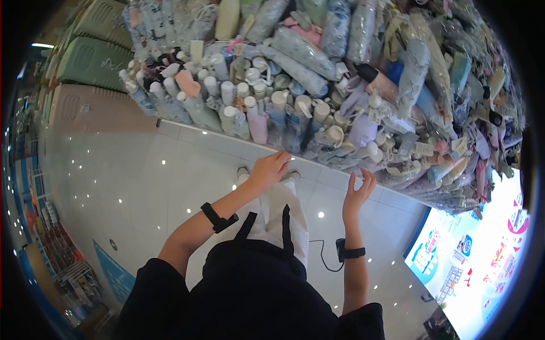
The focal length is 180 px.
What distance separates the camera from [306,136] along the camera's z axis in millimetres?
545

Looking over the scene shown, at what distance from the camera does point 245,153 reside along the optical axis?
135.8cm

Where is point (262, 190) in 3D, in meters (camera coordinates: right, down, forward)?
(-0.012, 0.044, 0.388)

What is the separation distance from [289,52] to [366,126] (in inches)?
9.35

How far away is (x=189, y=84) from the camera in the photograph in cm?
40.5

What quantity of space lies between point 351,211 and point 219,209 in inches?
12.62

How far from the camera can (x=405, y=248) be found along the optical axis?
1398 millimetres

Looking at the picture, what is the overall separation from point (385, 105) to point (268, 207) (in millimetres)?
896

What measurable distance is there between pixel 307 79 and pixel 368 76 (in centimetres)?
14.4

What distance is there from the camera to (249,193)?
386 millimetres

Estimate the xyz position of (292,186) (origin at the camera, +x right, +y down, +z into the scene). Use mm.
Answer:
(175, 112, 1268)

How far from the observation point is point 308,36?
304 millimetres

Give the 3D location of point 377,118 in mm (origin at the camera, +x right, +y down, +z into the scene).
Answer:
(245, -117, 322)

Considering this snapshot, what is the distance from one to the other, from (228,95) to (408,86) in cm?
44.7

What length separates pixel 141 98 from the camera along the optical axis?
0.539 m

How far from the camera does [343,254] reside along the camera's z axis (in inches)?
15.94

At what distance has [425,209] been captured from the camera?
1209mm

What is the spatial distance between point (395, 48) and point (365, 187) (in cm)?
37.4
